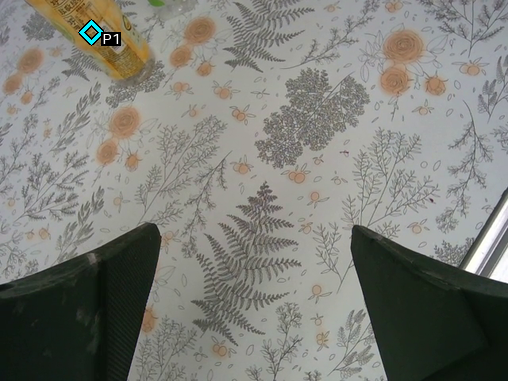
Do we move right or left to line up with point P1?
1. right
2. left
2
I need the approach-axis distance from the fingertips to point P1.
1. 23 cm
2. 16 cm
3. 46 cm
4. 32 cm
1
